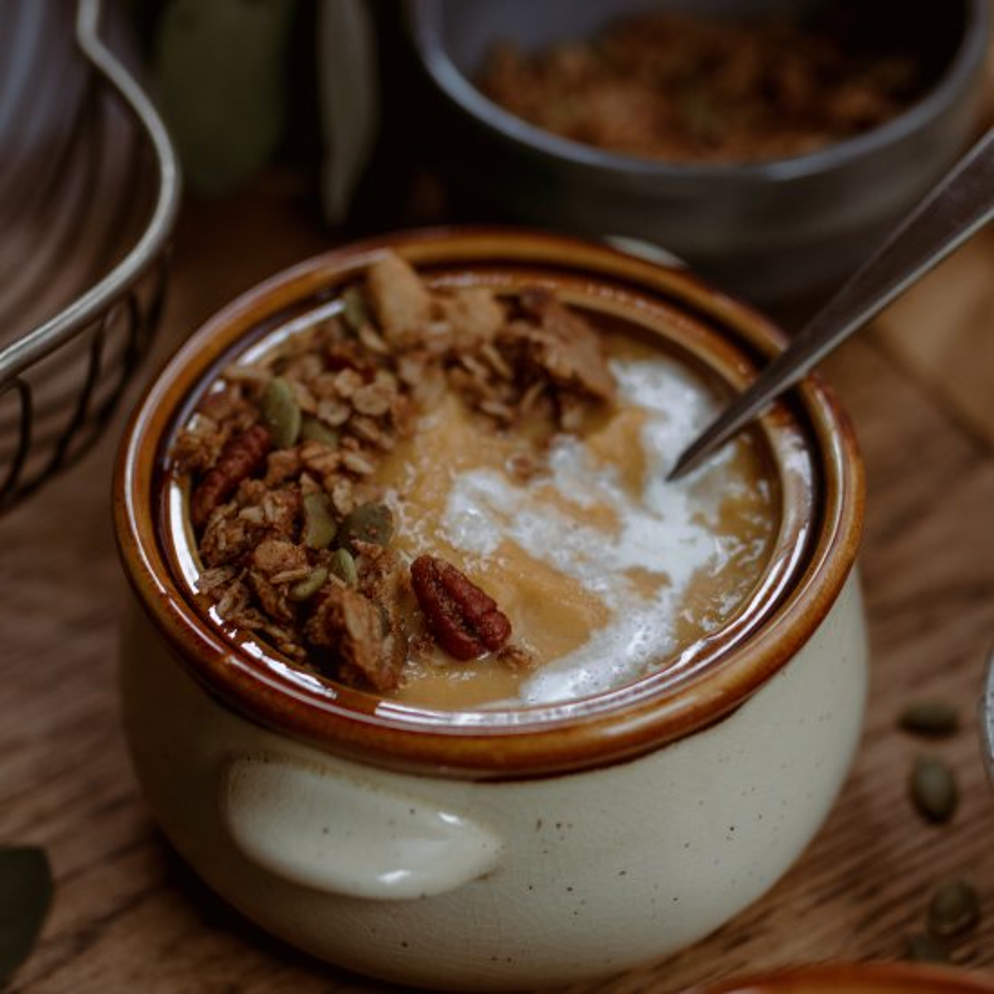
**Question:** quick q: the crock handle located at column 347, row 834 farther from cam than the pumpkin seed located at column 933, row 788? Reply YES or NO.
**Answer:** NO

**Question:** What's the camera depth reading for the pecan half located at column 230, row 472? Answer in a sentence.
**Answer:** It's roughly 14.0 inches from the lens.

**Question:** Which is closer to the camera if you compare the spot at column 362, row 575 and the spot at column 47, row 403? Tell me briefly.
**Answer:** The spot at column 362, row 575, I think.

